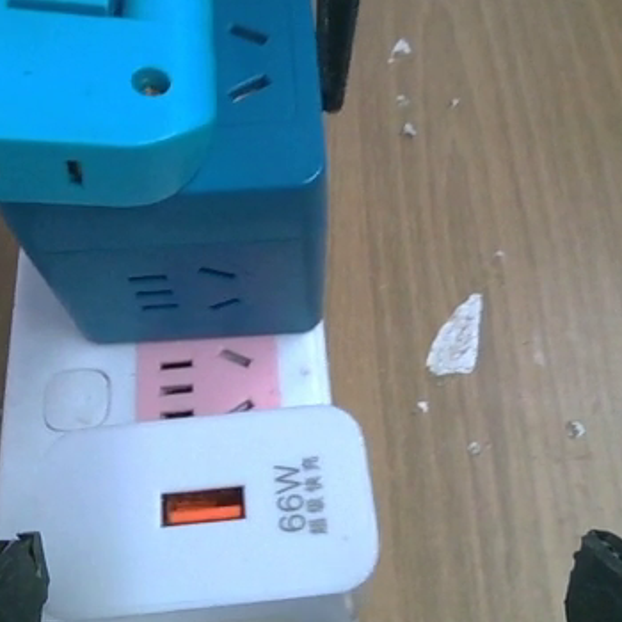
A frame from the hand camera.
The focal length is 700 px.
### Swinging the camera to the right, is the socket lost from view earlier or later than the middle of the current shot?
Earlier.

### If a portrait-mode effect kept the foreground crisp and blurred the background, which of the white charger or the socket would end up sharper?
The white charger.

### Suppose a depth sensor read the socket as exactly as far away as the white charger, and the reading for the white charger was accurate. Was the reading for the socket too high or too low?
Too low.

